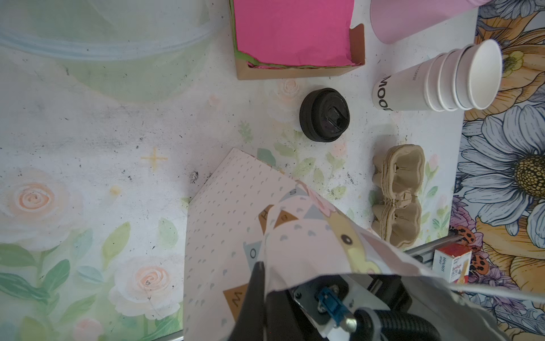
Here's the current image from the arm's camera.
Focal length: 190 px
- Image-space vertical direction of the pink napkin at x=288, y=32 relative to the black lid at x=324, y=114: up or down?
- up
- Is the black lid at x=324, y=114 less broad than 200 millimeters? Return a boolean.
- true
